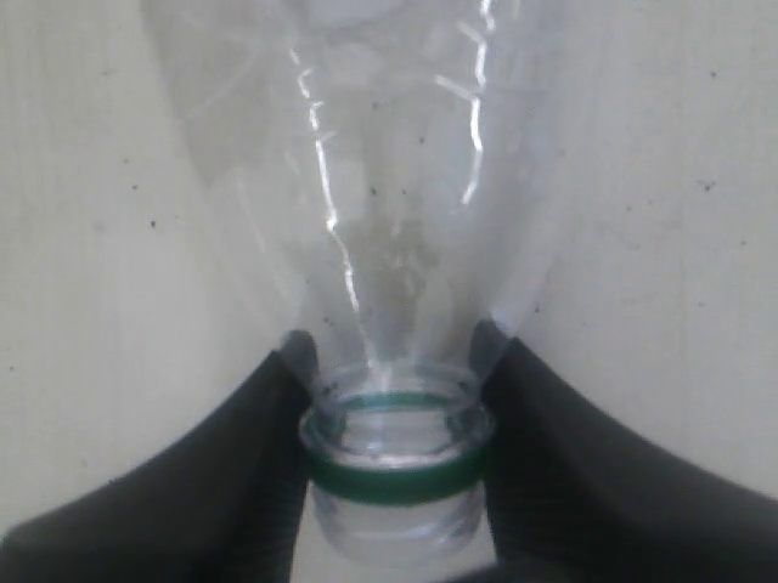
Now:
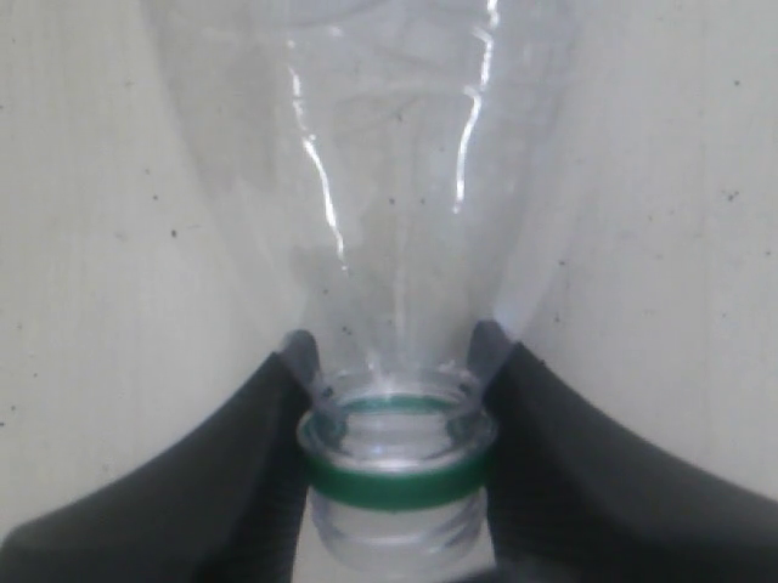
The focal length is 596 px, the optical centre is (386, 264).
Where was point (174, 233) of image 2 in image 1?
[153, 224]
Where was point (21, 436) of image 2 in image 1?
out of view
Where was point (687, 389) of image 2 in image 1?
[665, 377]
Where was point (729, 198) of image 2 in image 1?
[706, 189]
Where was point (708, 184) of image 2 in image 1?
[685, 175]
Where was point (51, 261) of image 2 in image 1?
[29, 254]
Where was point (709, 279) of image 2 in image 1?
[686, 269]
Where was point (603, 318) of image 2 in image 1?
[583, 308]
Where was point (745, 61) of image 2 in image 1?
[721, 54]
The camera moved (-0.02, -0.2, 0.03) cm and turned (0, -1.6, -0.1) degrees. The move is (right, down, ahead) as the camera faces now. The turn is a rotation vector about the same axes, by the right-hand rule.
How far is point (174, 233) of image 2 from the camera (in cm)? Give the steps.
Same point in image 1: (153, 224)
Lens distortion: small
Corrected for the turn = (153, 224) rotated by (0, 1.6, 0.1) degrees = (172, 224)
Disparity in y = 224 - 233 = -9 px, too small to triangulate
Depth by eye: about 15.0 cm
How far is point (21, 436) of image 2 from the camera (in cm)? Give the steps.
Same point in image 1: out of view, so can't triangulate
Depth by eye: about 17.5 cm
